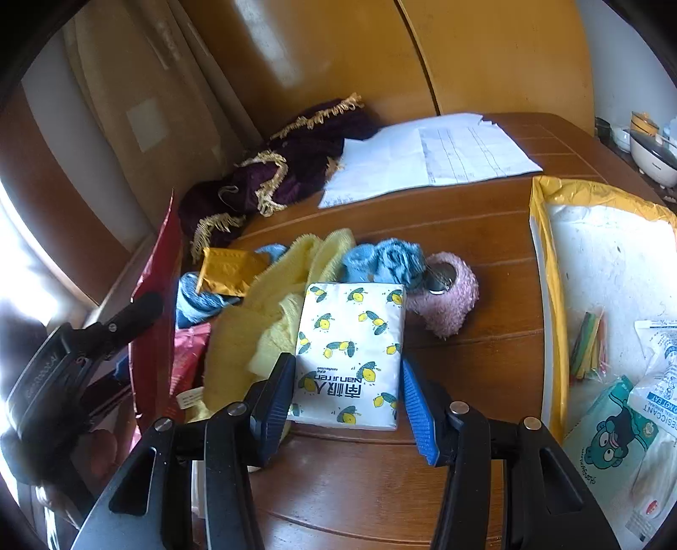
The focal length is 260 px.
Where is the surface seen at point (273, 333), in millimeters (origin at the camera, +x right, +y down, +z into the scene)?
(-44, 26, 157)

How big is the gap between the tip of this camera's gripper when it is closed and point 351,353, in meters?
0.02

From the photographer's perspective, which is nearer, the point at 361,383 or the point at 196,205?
the point at 361,383

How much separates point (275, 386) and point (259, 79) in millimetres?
612

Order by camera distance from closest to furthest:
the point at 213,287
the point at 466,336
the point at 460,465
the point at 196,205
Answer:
the point at 460,465
the point at 466,336
the point at 213,287
the point at 196,205

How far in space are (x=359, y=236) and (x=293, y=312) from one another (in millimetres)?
130

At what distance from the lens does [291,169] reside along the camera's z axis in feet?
1.18

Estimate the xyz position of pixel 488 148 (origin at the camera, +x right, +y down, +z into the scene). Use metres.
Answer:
(0.205, -0.204, 0.290)

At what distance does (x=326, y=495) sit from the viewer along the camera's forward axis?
12.3 cm

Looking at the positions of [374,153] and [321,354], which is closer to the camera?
[321,354]

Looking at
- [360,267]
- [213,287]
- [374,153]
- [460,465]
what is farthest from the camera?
[374,153]

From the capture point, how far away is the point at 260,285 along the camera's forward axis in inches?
7.98

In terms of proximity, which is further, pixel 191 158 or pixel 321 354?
pixel 191 158

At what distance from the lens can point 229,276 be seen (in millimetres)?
247

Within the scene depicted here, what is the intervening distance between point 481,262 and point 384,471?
0.542 feet

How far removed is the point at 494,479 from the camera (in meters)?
0.10

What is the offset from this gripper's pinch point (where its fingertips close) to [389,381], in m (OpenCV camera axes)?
(0.018, 0.002, -0.024)

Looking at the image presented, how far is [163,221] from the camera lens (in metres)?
0.35

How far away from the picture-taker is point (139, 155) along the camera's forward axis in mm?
271

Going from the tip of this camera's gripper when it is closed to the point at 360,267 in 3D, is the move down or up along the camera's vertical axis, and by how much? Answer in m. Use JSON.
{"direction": "up", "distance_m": 0.053}

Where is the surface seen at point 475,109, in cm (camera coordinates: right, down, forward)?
(27.2, -37.7, 39.3)

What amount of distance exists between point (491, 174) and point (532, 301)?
181 millimetres

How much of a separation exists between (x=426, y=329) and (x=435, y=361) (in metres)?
0.03

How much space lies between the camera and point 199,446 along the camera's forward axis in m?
0.06

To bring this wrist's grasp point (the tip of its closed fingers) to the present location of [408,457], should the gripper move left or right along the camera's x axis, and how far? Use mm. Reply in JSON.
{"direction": "right", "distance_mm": 35}

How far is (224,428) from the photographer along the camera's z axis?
63mm

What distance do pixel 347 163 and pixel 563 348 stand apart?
40.2 centimetres
